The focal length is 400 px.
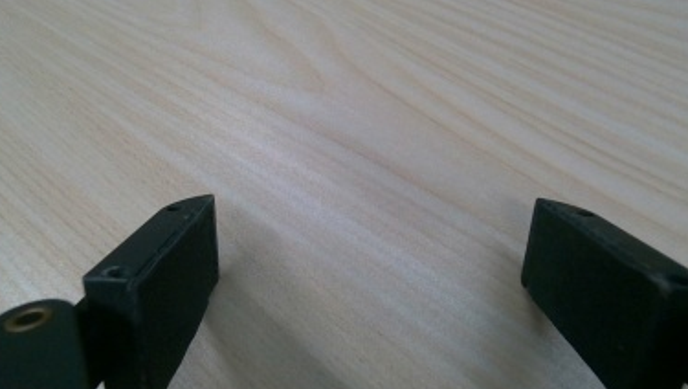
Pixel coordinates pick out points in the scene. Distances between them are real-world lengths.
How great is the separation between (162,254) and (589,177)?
11.8cm

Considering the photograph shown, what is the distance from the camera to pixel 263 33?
0.481 feet

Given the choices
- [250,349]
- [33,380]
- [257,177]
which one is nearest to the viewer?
[33,380]

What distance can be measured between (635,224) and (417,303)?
0.067 meters

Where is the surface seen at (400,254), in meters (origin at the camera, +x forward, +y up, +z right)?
(0.107, -0.016, 0.015)

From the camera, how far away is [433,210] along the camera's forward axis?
0.114 metres

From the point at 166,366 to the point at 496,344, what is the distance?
0.241 feet

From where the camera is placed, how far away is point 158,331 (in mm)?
64

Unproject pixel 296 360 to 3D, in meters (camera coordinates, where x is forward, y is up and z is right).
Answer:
(0.094, -0.039, -0.011)

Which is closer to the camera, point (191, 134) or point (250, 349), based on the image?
point (250, 349)

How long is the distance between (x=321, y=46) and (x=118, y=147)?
0.077 metres

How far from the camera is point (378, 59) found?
14.2 centimetres

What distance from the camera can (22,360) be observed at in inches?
1.89

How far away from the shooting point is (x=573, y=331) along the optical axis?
0.076 meters

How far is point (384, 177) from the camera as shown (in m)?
0.119

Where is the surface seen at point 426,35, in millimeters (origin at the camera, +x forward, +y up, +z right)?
(148, 59, 31)

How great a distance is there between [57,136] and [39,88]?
2.4 cm

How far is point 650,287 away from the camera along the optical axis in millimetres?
61

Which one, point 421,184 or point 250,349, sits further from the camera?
point 421,184

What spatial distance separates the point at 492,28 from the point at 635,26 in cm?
5.5

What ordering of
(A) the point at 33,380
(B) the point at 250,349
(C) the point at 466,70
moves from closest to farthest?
(A) the point at 33,380 → (B) the point at 250,349 → (C) the point at 466,70

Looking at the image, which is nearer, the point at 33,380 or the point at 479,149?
the point at 33,380

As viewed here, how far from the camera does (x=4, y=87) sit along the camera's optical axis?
0.131 metres
